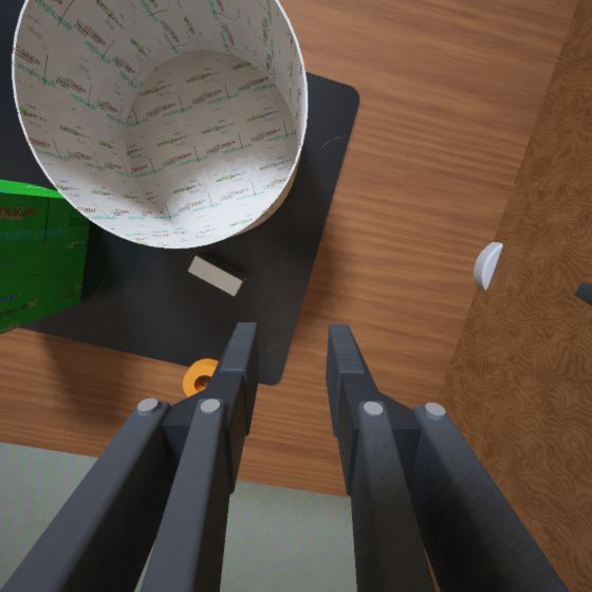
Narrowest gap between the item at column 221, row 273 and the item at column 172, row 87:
2.2 centimetres
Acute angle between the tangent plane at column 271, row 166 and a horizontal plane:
0°
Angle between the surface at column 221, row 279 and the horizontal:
0°
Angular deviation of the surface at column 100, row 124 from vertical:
1°
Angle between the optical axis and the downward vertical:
14°
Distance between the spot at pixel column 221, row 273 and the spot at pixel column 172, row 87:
22.8 centimetres
